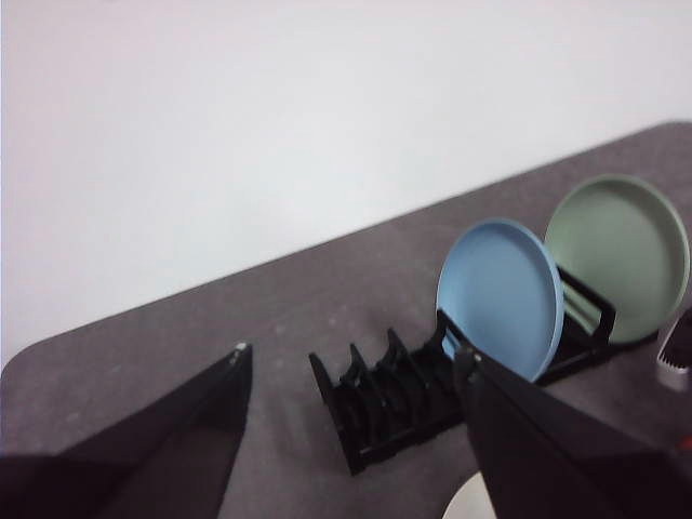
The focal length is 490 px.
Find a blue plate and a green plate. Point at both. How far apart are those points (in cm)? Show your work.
Blue plate: at (498, 289), depth ~ 58.3 cm
Green plate: at (616, 235), depth ~ 60.5 cm
Difference in the image plane ~ 16.4 cm
Depth difference = 60.5 - 58.3 = 2.2 cm
Distance = sqrt(difference in the image plane**2 + depth difference**2) = sqrt(16.4**2 + 2.2**2) = 16.5 cm
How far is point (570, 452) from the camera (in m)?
0.08
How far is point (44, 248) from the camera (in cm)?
77.2
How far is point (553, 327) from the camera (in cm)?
48.6
